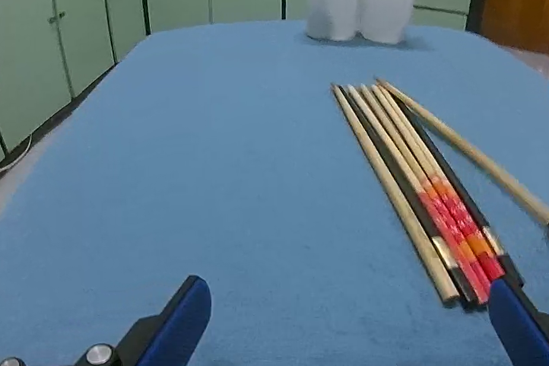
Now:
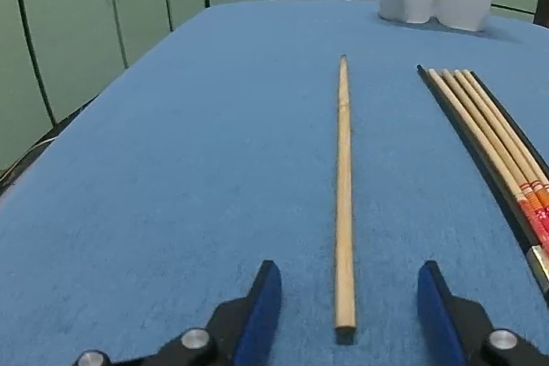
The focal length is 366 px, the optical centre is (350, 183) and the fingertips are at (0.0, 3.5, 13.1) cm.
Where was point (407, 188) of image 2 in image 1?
[321, 192]
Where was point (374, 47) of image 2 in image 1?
[298, 69]
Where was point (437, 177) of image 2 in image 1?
[346, 180]
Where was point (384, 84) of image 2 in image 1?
[303, 103]
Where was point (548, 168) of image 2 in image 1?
[445, 161]
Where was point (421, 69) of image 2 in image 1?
[334, 87]
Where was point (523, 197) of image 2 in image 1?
[422, 189]
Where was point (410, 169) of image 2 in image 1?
[324, 176]
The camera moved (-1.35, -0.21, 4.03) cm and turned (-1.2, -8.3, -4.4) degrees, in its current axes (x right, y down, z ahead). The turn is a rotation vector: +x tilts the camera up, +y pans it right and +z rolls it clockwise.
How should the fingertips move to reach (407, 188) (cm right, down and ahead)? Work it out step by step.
Match in image 1: (321, 192)
Lens distortion: small
Without the rotation = (321, 192) rotated by (1.2, 8.3, 4.4) degrees = (374, 184)
Shift in x = 374 - 407 = -33 px
Pixels from centre = 374 - 350 = 24 px
Depth = (focal length × move right - pixels from centre × move ahead) / shift = (366 × (-1.35) - 24 × 4.03) / (-33) = (-494.1 - 96.72) / (-33) = -590.82 / (-33) = 17.9 cm
Right of the camera = (x - centre x) × depth / focal length = (407 - 350) × 17.9 / 366 = 2.8 cm
Down from the camera = (y - centre y) × depth / focal length = (188 - 183) × 17.9 / 366 = 0.2 cm
Offset = (right, down, depth) - fingertips = (2.8, 0.2, 17.9) - (0.0, 3.5, 13.1) = (2.8, -3.3, 4.8) cm
Would closing now pinch that exact spot? no
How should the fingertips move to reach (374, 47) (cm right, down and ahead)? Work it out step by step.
Match in image 1: (298, 69)
Lens distortion: too large to triangulate
Depth by eye ≈ 33.4 cm
Right of the camera ≈ 2.4 cm
Down from the camera ≈ -13.0 cm
Offset = (right, down, depth) - fingertips = (2.4, -13.0, 33.4) - (0.0, 3.5, 13.1) = (2.4, -16.5, 20.3) cm
Would closing now pinch that exact spot? no
